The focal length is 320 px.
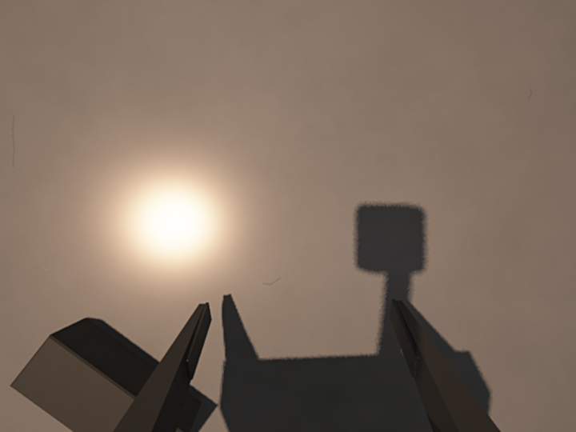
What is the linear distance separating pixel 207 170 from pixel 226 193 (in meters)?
0.017

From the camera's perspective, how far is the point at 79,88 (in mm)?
189

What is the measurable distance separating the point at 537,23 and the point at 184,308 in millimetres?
284

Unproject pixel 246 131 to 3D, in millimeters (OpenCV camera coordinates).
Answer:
(-25, -51, 193)

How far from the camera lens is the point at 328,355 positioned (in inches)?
7.49

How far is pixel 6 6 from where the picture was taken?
188mm

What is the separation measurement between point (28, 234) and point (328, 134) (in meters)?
0.184

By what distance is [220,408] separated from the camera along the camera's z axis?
186mm

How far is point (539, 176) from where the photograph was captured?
202 millimetres

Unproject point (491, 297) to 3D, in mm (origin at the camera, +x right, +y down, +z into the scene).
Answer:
(125, 50, 197)

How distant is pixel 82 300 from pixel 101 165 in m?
0.079

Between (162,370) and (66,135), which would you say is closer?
(162,370)

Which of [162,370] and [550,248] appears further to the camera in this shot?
[550,248]

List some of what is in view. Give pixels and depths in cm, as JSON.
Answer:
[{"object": "block", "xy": [89, 379], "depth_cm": 15.2}]

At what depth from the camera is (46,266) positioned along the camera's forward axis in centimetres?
18.4

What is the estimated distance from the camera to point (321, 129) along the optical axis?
196mm

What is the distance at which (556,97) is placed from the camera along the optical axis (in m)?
0.205
